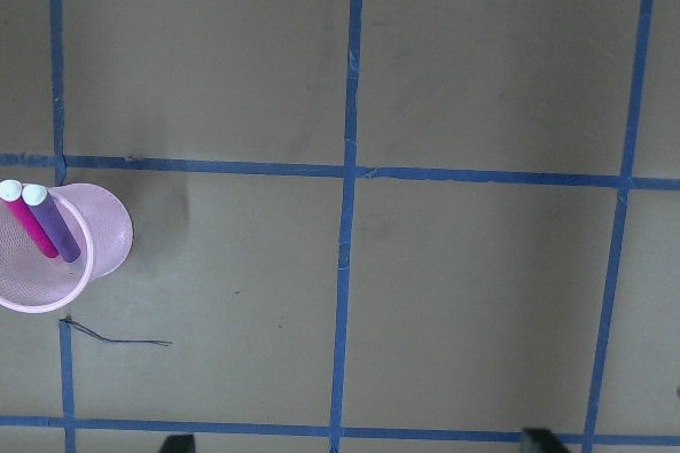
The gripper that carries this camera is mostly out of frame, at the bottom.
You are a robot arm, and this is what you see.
The sideways correction needed to align the end effector with the pink pen near (x=8, y=188) is 21.0 cm left.
To be level with the pink pen near (x=8, y=188), the gripper must still advance 18.9 cm.
In the eye-in-hand camera, the up/down gap between the gripper's aim and the pink pen near (x=8, y=188) is 8.2 cm up.
